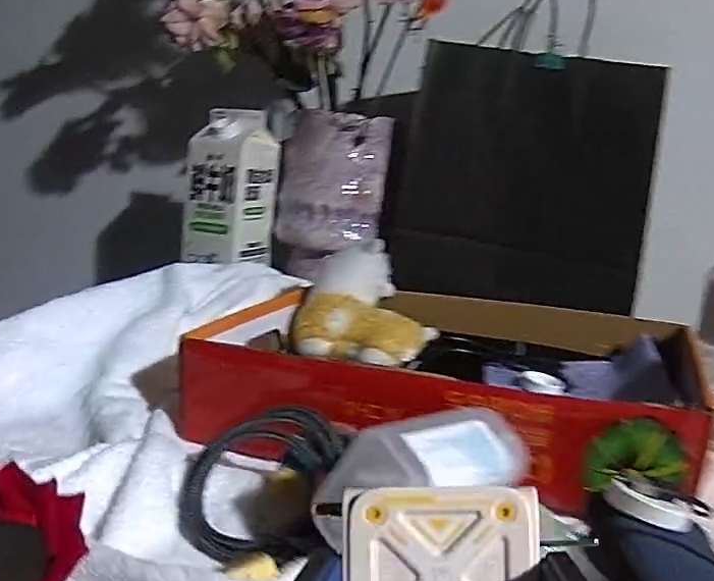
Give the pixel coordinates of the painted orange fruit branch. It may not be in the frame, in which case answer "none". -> none
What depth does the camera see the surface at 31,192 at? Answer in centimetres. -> Looks like 113.5 cm.
